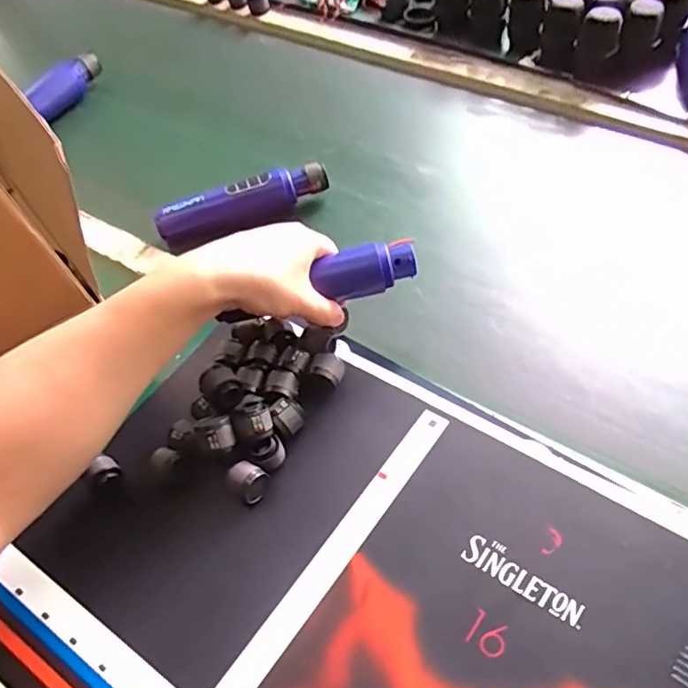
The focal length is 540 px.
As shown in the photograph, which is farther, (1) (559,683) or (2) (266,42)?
(2) (266,42)

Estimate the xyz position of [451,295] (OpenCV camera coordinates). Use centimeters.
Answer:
(10.8, -4.1, 54.8)

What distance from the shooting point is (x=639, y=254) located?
0.593 m

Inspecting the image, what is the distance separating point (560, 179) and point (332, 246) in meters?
0.322

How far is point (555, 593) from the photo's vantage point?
344 millimetres

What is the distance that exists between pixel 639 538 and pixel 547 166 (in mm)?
455

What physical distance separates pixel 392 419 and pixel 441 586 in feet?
0.475

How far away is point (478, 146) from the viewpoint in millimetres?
688

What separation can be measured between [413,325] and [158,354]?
0.235 m

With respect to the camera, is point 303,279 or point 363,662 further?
point 303,279

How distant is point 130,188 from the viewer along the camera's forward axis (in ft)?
3.069

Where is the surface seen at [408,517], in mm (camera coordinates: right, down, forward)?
(51, 135, 398)

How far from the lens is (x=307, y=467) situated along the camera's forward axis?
440 mm

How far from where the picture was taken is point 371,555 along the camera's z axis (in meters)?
0.383

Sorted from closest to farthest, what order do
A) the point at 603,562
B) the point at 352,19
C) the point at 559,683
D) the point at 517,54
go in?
the point at 559,683
the point at 603,562
the point at 517,54
the point at 352,19

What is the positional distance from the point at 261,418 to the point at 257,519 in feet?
0.262

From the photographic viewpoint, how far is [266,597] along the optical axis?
37.6 centimetres

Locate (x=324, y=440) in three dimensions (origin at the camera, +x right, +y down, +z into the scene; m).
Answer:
(-0.015, 0.084, 0.452)

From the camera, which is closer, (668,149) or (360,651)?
(360,651)

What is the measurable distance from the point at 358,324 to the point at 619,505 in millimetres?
278

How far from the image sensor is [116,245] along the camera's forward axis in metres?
0.681

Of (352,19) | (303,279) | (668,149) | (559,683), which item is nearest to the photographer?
(559,683)

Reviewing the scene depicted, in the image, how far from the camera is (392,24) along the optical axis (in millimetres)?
860
